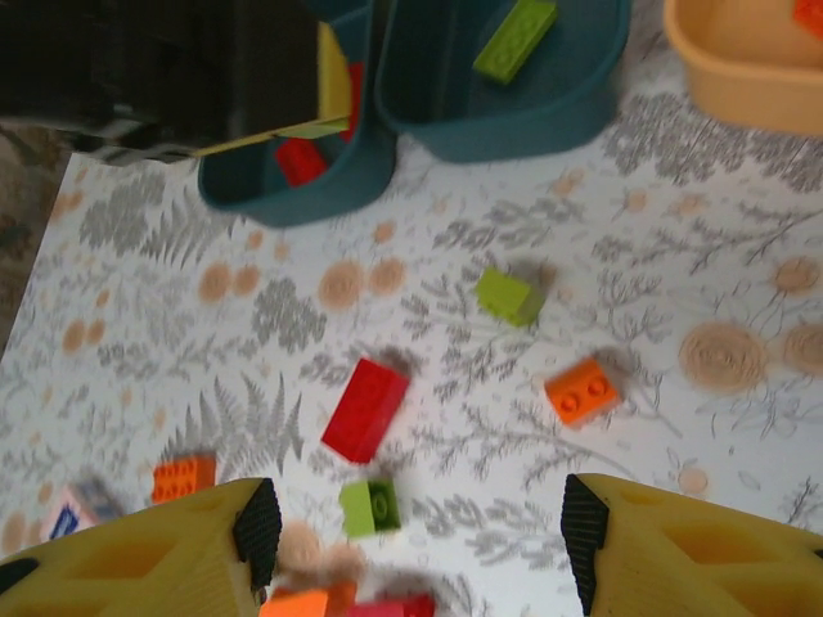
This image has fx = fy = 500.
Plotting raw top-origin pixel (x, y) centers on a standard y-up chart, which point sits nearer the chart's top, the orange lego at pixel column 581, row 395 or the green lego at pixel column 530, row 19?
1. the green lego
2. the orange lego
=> 2
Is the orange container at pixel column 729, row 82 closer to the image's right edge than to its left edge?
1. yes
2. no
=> 1
